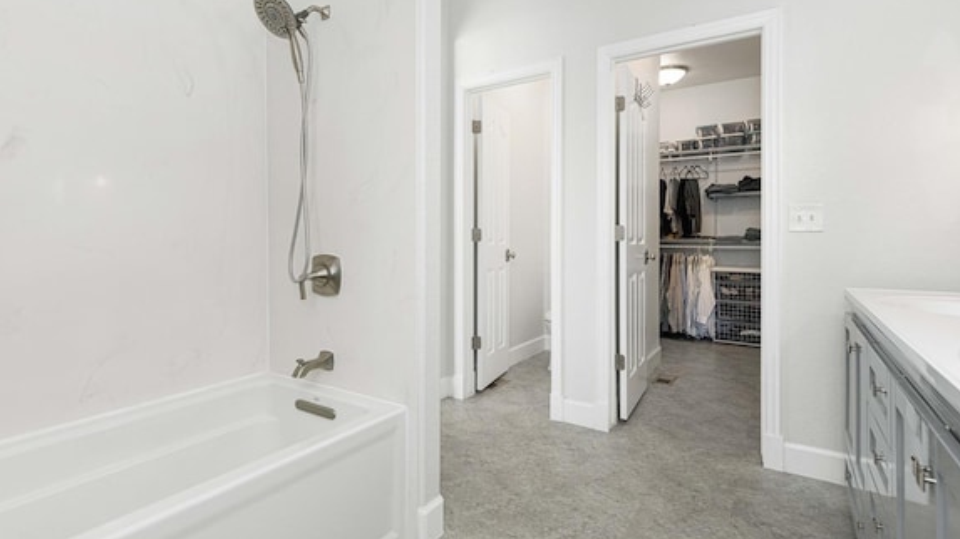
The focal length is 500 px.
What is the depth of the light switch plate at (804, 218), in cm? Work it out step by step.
Opposite edges: (788, 218), (823, 218)
Actual size ≈ 15.9 cm
Apparent size = 823 - 788 = 35 px
Distance = focal length · actual size / apparent size = 500 · 15.9 / 35 = 227.1 cm
